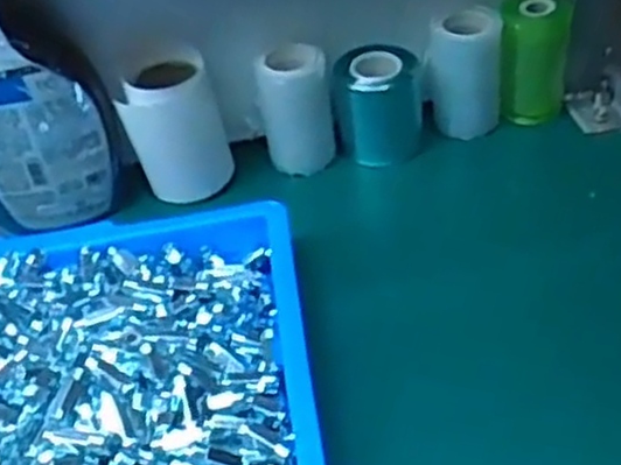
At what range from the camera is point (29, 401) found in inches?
17.62

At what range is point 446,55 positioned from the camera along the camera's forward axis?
2.032 feet

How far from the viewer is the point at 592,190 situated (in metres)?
0.587

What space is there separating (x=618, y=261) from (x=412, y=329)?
0.453ft

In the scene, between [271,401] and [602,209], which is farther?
[602,209]

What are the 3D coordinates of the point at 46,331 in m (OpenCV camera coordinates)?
(-0.142, 0.054, 0.501)

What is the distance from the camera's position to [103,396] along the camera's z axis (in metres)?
0.438

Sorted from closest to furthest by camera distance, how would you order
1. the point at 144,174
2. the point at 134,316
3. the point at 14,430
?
the point at 14,430
the point at 134,316
the point at 144,174

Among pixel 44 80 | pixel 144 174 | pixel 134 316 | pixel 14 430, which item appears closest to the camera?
pixel 14 430

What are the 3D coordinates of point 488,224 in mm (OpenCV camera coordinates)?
(123, -6, 618)

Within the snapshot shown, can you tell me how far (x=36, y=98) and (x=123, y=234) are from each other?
9.8cm

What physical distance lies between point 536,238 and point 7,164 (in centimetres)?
34.2

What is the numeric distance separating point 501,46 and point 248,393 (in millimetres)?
306

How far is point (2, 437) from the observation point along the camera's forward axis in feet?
1.444

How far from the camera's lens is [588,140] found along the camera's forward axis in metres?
0.621

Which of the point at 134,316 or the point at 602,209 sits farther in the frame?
the point at 602,209

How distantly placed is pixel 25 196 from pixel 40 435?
209mm

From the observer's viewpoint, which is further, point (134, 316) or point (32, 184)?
point (32, 184)

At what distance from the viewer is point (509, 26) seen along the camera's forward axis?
1.990 ft

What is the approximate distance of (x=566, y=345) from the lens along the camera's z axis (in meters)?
0.558

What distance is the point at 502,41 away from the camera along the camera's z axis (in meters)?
0.611

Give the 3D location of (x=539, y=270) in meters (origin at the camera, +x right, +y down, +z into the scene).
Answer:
(0.151, 0.025, 0.589)

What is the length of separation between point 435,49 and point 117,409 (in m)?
0.330
